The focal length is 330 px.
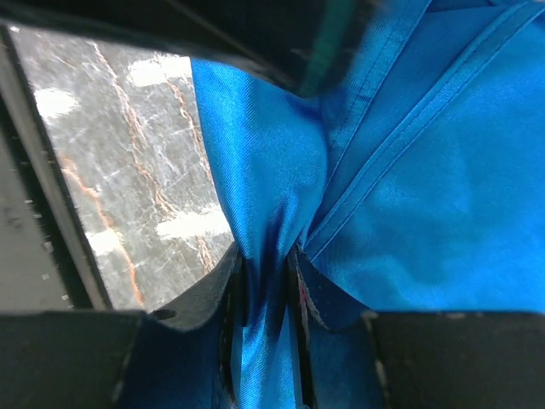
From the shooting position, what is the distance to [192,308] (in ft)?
0.265

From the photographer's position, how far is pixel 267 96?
0.119 meters

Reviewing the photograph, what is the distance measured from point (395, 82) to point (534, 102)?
0.172ft

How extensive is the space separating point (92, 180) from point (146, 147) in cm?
3.4

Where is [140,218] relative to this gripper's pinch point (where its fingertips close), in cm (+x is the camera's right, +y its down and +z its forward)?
(-6.2, -1.4, 1.3)

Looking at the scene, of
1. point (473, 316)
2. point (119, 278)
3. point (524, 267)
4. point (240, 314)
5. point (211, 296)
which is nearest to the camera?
point (473, 316)

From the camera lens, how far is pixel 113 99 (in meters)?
0.148

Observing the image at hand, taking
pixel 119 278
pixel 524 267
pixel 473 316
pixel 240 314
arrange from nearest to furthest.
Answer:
pixel 473 316 → pixel 240 314 → pixel 524 267 → pixel 119 278

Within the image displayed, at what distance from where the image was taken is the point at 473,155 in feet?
0.439

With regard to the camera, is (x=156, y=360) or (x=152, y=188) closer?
(x=156, y=360)

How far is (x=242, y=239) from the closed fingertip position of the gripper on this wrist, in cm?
2.4

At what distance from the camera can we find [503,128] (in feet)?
0.424

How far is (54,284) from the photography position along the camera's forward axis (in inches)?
7.09

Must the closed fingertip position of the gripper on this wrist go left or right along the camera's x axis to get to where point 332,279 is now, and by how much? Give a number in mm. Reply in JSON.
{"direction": "right", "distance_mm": 30}

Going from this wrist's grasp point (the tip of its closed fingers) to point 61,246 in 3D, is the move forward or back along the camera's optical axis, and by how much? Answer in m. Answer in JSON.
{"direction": "forward", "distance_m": 0.025}

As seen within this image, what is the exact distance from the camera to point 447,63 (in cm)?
12.4

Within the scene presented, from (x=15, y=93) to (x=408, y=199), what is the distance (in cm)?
18.5

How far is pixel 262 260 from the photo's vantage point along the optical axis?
0.132 meters

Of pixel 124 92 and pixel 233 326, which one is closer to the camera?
pixel 233 326

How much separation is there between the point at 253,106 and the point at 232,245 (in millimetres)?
59

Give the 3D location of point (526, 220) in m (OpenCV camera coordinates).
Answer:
(0.107, 0.006, 0.138)

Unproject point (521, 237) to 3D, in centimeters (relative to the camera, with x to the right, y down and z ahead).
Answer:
(10.7, 1.4, 14.0)

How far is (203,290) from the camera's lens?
9.4cm

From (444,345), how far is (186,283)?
0.151 metres

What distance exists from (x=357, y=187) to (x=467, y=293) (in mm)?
72

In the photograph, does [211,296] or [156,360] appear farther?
[211,296]

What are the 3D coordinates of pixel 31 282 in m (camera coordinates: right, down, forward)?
(-0.131, 0.042, 0.181)
